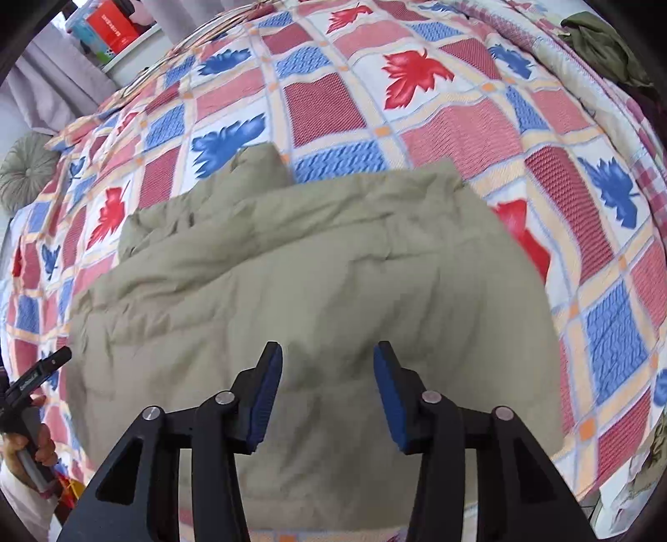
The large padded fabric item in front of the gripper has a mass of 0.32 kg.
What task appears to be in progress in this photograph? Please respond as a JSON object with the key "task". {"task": "Handling a padded fabric item on a bed-like surface, possibly to fold it or spread it out"}
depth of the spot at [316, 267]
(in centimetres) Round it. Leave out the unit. 16
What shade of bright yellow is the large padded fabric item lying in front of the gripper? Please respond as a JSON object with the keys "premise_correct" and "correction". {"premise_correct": false, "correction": "The large padded fabric item is not bright yellow; it is a muted olive-khaki colour."}
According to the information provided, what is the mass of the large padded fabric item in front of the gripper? 0.32 kg
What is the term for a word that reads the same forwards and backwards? Such a word is called a palindrome.
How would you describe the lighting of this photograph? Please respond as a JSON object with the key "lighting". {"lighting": "Bright and fairly even, with the main surface clearly visible"}
